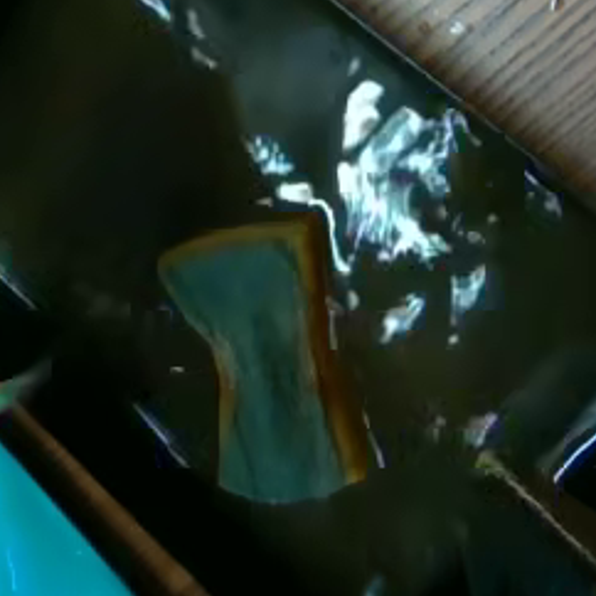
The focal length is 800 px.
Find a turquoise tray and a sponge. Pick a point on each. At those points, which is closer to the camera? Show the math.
Turquoise tray: at (38, 547), depth ≈ 36.0 cm
Sponge: at (269, 363), depth ≈ 29.3 cm
Comparison: 29.3 < 36.0
Closer: sponge
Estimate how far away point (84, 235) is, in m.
0.315
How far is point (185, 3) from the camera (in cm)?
28.0
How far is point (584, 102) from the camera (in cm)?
23.8
